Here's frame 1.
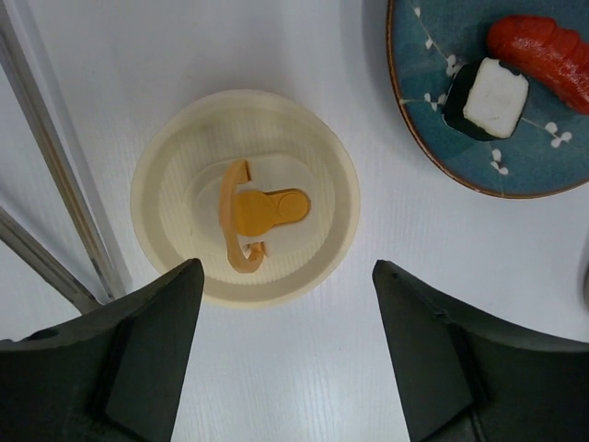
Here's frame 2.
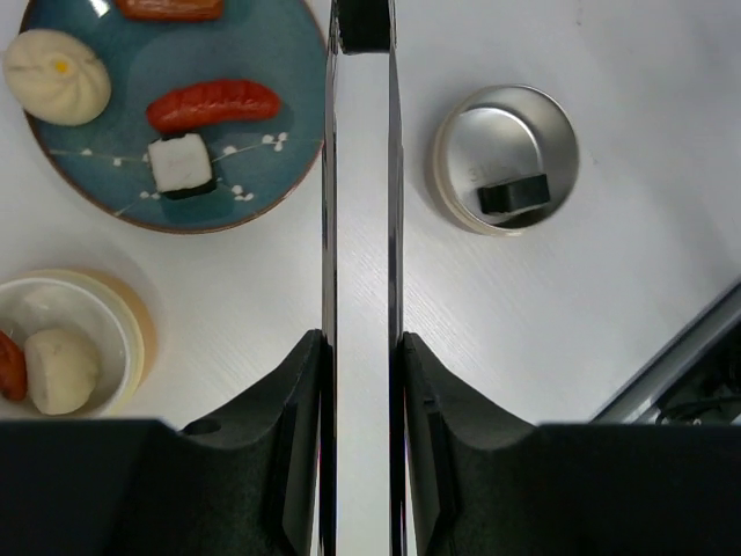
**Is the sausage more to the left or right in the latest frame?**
left

